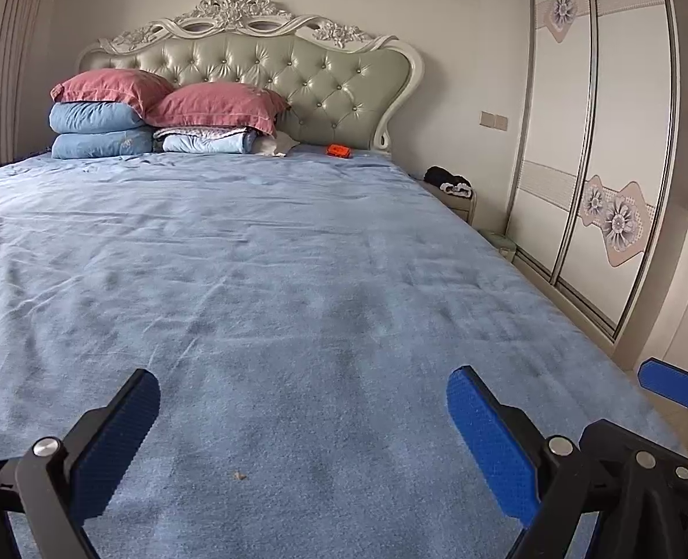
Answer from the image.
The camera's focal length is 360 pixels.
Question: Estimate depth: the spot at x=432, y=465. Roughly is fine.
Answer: 18 centimetres

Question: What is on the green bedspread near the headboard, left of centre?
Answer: The bedspread is blue, not green, and a stack of pillows and folded bedding sits there.

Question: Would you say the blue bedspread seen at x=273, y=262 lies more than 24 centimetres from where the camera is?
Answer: Yes

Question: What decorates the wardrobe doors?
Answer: The wardrobe doors have flower designs on pinkish panels.

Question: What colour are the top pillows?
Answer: Dusty pink or red

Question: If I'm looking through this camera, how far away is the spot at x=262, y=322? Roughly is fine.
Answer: 29 centimetres

